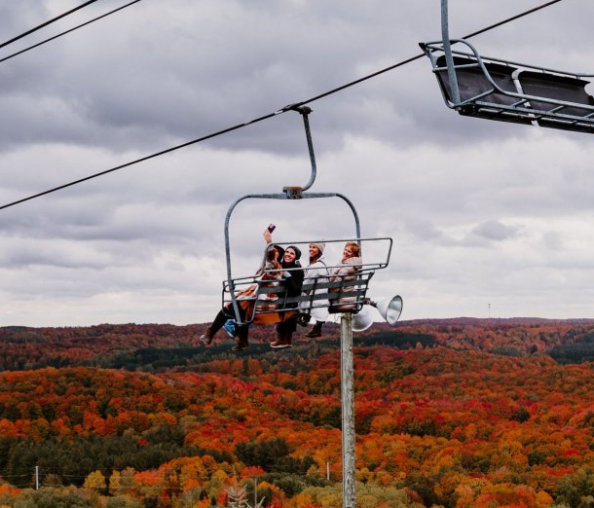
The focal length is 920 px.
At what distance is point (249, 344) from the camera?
12136 millimetres

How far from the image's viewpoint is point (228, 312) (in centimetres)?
1160

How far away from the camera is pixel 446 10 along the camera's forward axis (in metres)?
6.38

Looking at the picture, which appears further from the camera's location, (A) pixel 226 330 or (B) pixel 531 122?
(A) pixel 226 330

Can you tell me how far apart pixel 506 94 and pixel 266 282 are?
18.4 feet

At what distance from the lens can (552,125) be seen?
274 inches

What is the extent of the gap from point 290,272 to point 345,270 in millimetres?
736

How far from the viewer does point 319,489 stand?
254 ft

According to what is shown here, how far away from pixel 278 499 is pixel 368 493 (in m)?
7.83

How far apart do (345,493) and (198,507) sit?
2597 inches

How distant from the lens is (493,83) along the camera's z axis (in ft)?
21.4

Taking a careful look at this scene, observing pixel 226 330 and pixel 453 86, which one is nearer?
pixel 453 86

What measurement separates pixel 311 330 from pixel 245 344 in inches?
46.0

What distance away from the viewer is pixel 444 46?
6349mm

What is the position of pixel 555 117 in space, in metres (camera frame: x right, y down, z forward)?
(1.92, -1.01, 6.80)

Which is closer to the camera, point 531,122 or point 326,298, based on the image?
point 531,122

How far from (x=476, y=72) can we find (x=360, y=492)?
74.3 metres

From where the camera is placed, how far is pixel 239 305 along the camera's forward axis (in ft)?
38.0

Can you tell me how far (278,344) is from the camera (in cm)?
1255

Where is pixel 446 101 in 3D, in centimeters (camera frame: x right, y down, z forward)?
(106, -107, 653)

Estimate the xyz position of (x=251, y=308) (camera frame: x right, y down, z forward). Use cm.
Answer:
(-57, 70, 1162)
